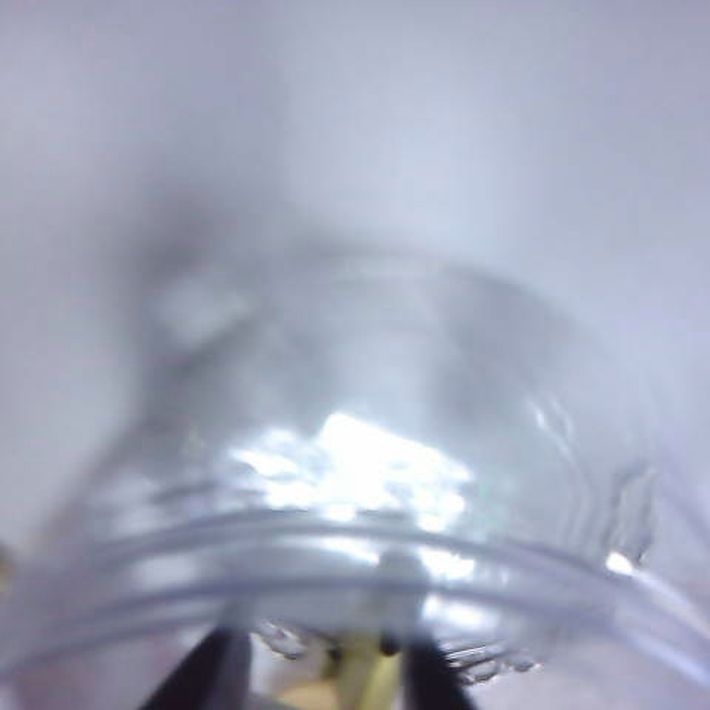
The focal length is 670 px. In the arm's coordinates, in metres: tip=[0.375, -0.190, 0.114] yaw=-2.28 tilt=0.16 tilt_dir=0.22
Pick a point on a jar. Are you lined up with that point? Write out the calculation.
Jar: pixel (394, 488)
Spot straight below the gripper: (363, 497)
Offset right in the picture ≈ 0.005 m
Offset up in the picture ≈ 0.002 m
Picture right, in the arm's axes = (cos(yaw), sin(yaw)) = (cos(-2.28), sin(-2.28)) = (-0.651, -0.759)
Picture up, in the arm's axes = (-sin(yaw), cos(yaw)) = (0.759, -0.651)
Move = offset right × picture right + offset up × picture up = 0.005 × (-0.651, -0.759) + 0.002 × (0.759, -0.651) = (-0.002, -0.005) m
New position = tip + move = (0.375, -0.190) + (-0.002, -0.005) = (0.373, -0.195) m
Length of the move = √((-0.002)² + (-0.005)²) = 0.005 m
Lined up (within 0.02 m)? 0.005 < 0.02, so yes
